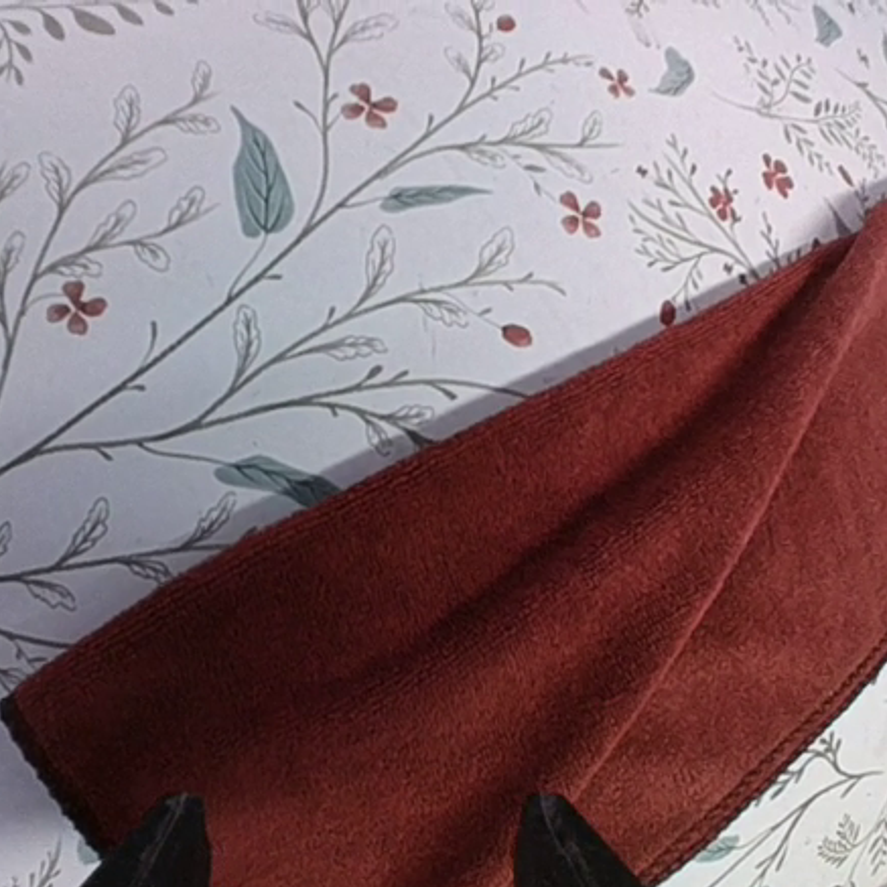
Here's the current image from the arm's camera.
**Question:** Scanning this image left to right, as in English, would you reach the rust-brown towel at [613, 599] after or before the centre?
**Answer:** After.

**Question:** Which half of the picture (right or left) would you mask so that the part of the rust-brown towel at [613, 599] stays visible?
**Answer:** Left.

